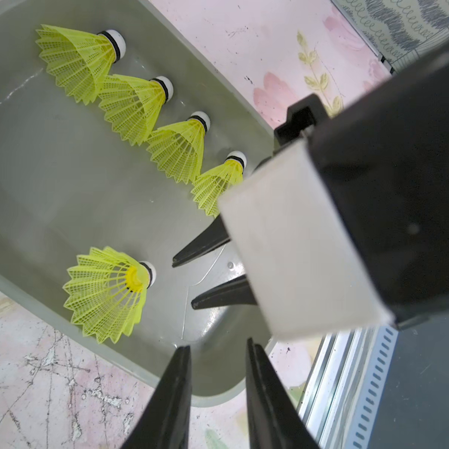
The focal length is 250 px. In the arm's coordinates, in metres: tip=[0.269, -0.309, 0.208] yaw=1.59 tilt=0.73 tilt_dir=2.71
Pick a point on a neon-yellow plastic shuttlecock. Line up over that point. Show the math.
Neon-yellow plastic shuttlecock: at (68, 52)
Where the gripper would land: (154, 300)
Offset right in the picture ≈ -0.094 m
Offset up in the picture ≈ 0.223 m
Picture right, in the arm's axes = (cos(yaw), sin(yaw)) = (cos(1.59), sin(1.59)) = (-0.019, 1.000)
Picture up, in the arm's axes = (-sin(yaw), cos(yaw)) = (-1.000, -0.019)
Move = offset right × picture right + offset up × picture up = -0.094 × (-0.019, 1.000) + 0.223 × (-1.000, -0.019) = (-0.221, -0.098) m
New position = tip + move = (0.269, -0.309) + (-0.221, -0.098) = (0.048, -0.407) m
Distance to move = √((-0.221)² + (-0.098)²) = 0.242 m
Lined up before moving (within 0.02 m)? 0.242 ≥ 0.02, so no
